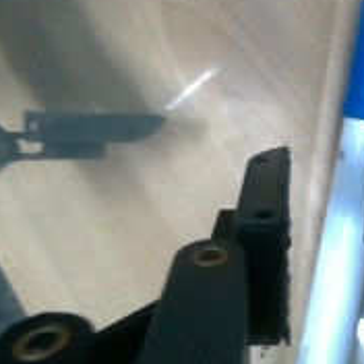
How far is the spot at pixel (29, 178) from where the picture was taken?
Around 19.9 cm.
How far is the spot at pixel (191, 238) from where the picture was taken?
Around 16.3 cm.
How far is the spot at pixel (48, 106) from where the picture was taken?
Around 19.2 cm.
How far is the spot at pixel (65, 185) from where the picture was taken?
Around 19.1 cm.
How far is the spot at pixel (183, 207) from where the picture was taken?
Around 16.4 cm.
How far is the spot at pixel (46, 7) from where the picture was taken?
Around 18.9 cm.
